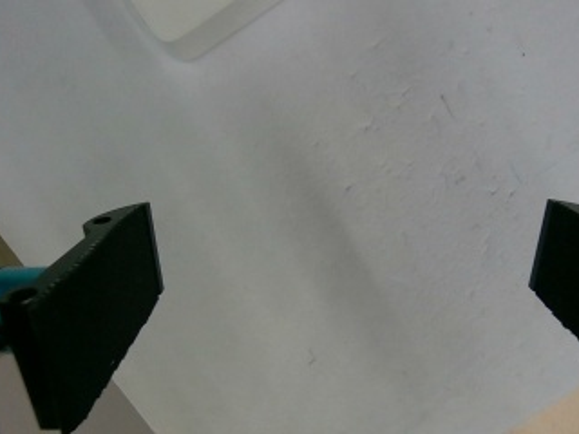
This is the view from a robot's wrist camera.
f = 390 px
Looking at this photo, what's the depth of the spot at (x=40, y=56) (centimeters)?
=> I'd estimate 20.5 cm.
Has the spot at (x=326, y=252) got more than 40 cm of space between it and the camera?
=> No
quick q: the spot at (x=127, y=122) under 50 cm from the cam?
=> Yes
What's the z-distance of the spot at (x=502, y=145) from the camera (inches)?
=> I'd estimate 8.1 in.
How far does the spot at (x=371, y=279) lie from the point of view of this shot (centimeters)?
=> Maybe 21.3 cm.
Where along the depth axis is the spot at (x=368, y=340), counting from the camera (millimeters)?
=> The camera is 216 mm from the spot at (x=368, y=340).
